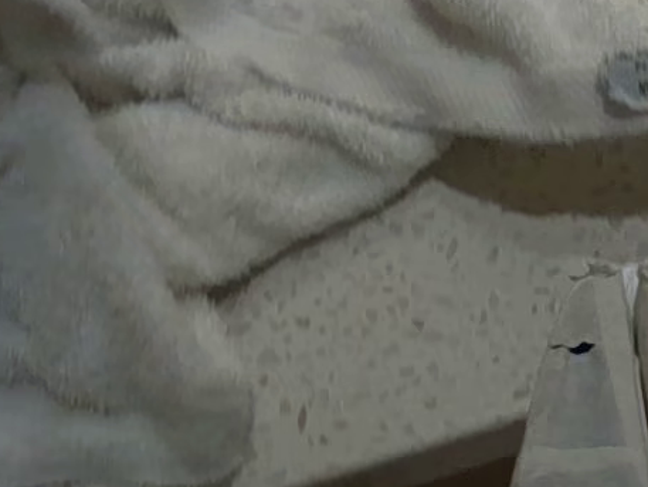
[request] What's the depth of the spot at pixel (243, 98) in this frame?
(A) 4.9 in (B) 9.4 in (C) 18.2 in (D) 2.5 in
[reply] B
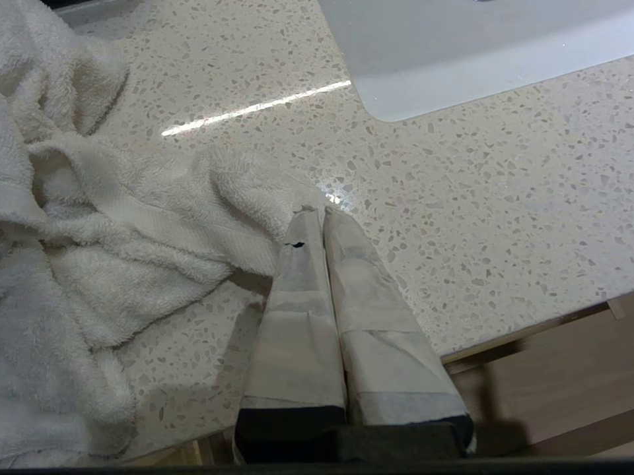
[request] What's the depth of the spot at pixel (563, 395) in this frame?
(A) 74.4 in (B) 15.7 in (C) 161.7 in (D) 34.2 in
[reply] D
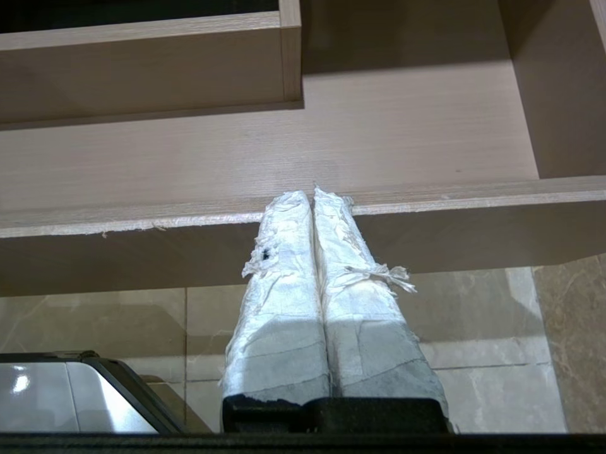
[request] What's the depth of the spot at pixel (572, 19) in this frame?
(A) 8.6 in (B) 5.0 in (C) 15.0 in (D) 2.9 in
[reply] C
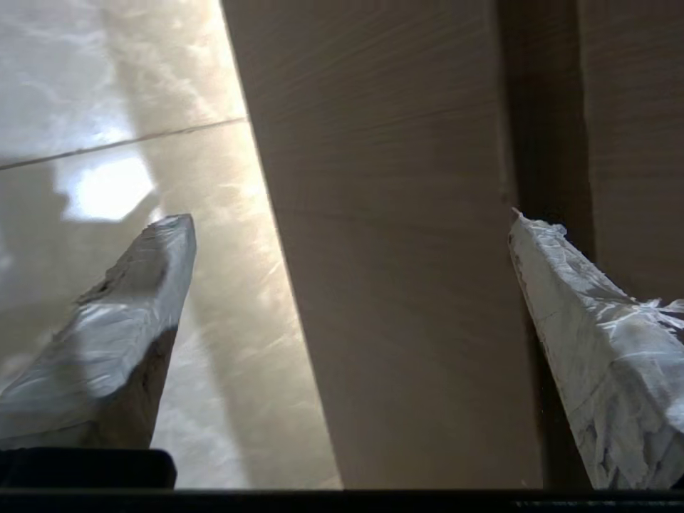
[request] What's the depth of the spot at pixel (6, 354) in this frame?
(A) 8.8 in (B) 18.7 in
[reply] B
